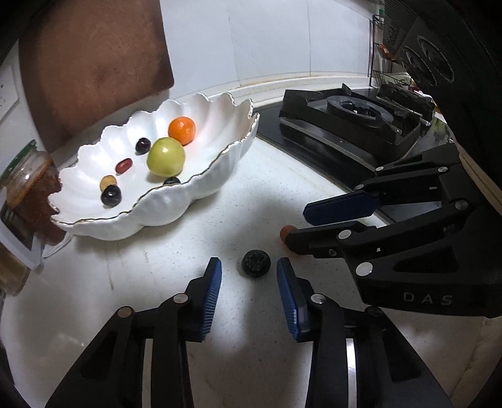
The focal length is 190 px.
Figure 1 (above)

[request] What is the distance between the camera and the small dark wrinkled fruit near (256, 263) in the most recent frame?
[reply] I'd estimate 0.139 m.
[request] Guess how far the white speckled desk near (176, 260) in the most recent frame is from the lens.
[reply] Close to 0.159 m.
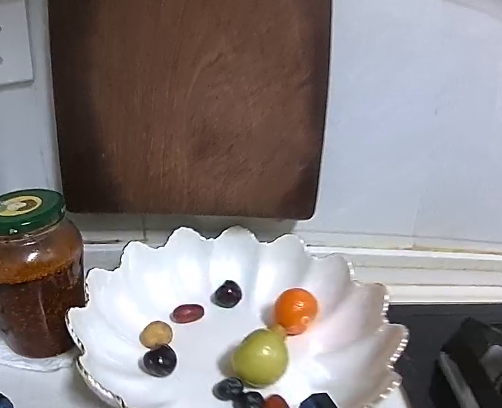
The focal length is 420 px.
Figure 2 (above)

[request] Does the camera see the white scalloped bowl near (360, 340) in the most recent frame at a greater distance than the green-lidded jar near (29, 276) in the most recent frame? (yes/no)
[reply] yes
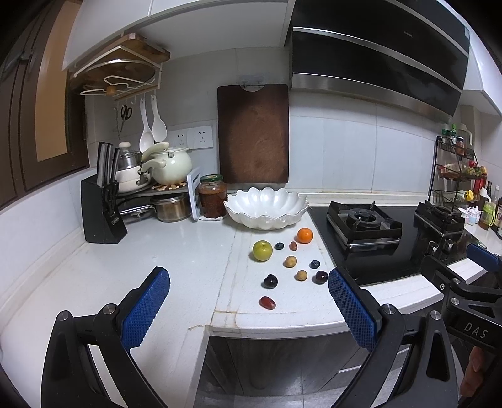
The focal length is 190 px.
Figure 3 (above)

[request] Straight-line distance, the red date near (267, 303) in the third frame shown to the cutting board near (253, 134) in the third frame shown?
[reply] It's about 0.582 m.
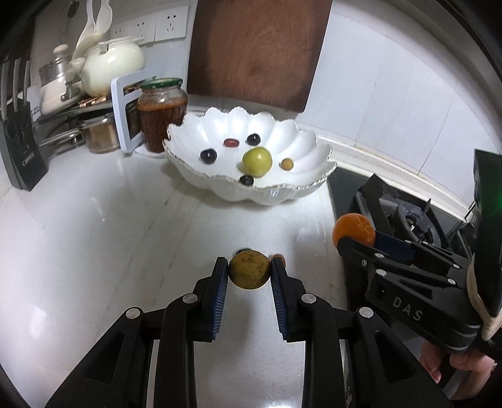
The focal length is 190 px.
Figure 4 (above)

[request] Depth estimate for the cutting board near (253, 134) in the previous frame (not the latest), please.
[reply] Depth: 0.683 m.
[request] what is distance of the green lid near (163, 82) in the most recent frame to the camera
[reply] About 0.256 m from the camera.
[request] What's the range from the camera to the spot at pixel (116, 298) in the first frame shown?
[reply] The depth is 0.135 m.
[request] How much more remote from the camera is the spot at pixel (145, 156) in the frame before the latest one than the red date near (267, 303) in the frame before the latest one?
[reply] 0.284 m more distance.
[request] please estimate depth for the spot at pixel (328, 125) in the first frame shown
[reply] It's 0.226 m away.
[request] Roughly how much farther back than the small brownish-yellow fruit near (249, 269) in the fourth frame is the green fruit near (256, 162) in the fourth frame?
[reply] 0.179 m, approximately.
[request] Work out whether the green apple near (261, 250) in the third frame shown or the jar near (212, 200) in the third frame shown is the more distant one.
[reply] Looks like the jar.
